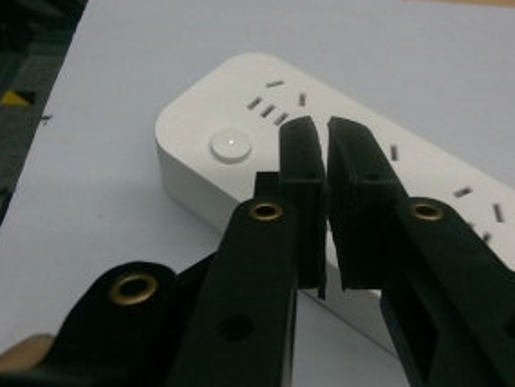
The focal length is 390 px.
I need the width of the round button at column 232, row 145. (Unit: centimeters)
Just about 1.4 centimeters.
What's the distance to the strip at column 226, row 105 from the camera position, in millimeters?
About 153 millimeters from the camera.
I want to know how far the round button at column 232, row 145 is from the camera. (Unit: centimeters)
Somewhere near 13.9 centimeters.
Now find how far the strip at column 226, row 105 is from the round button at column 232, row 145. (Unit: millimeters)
About 21 millimeters, straight-line.
